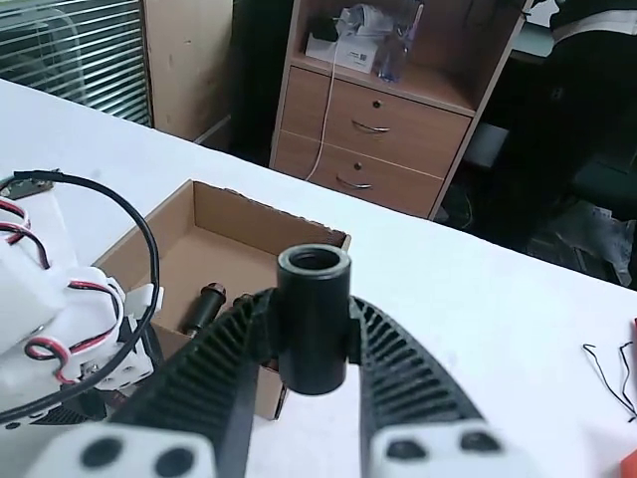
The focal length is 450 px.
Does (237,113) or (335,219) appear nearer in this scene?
(335,219)

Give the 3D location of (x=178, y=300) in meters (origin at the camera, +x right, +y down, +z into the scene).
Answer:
(-0.123, 0.051, 0.374)

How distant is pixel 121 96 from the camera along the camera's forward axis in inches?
54.98

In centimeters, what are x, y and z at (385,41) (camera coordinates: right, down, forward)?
(20.0, -67.6, 153.8)

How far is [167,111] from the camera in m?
1.677

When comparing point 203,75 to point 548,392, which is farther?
point 203,75

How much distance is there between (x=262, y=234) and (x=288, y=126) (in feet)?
4.191

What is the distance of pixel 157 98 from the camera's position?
159.1 cm

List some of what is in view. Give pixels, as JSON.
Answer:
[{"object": "upright black sleeve", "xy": [314, 314]}]

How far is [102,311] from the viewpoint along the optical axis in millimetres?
189

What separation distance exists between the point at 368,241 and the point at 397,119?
1138 millimetres

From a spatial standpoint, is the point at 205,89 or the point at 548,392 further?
the point at 205,89

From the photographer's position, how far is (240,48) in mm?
2142

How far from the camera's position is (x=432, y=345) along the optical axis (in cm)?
39.5

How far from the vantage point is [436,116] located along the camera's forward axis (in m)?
1.512

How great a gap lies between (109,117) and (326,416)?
1.590ft

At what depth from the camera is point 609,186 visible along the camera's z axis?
1.829m

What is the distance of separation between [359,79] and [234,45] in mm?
858
